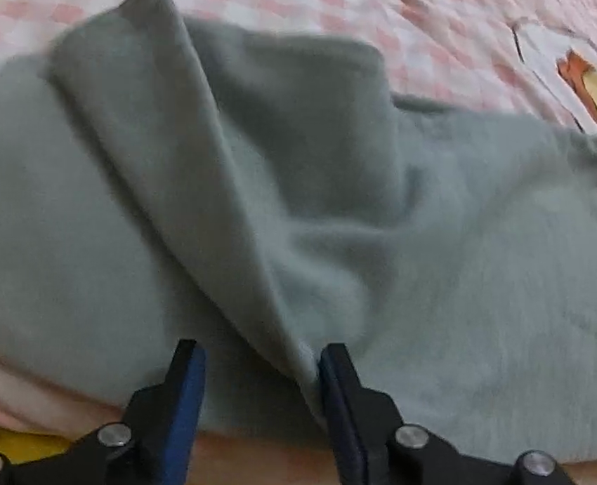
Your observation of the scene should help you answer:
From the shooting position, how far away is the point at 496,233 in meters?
0.199

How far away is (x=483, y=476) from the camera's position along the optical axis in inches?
2.68

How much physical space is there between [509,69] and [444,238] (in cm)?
21.2

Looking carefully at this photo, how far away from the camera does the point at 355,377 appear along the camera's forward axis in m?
0.100

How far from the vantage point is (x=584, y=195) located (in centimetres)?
24.7

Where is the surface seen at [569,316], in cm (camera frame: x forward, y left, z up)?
(19.6, -14.8, -3.9)

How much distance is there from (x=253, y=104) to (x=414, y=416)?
136 mm

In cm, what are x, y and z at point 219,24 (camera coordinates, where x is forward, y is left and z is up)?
(17.0, 3.3, 9.6)

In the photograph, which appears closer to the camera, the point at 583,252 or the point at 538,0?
the point at 583,252

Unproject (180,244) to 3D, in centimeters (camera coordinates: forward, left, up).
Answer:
(13.7, 3.9, -0.1)

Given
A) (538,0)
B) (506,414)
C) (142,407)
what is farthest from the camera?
(538,0)

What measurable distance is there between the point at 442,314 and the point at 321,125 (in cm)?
9.1

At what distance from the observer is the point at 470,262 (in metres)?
0.185

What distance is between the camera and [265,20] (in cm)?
22.6

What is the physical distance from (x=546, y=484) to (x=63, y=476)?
0.087 meters

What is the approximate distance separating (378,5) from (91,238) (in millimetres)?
257

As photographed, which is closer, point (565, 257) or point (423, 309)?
point (423, 309)

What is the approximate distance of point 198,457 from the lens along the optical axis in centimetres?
13.9

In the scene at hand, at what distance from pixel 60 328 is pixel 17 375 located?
3.0 centimetres

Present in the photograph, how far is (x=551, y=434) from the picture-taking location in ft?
0.545

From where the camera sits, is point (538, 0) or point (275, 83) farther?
point (538, 0)

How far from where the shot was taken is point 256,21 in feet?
0.732

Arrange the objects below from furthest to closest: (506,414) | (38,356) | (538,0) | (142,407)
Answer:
(538,0) → (506,414) → (38,356) → (142,407)
